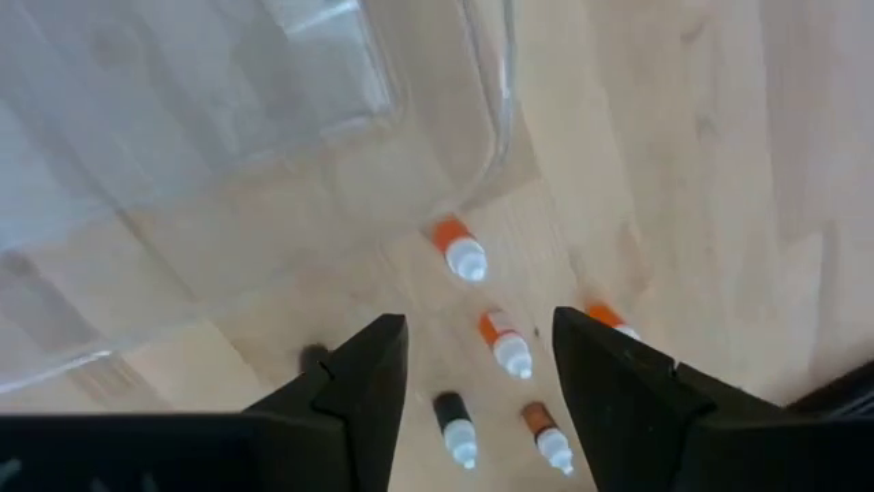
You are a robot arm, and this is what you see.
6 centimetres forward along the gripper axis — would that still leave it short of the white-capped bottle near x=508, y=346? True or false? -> true
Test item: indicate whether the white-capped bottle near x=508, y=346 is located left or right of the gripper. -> right
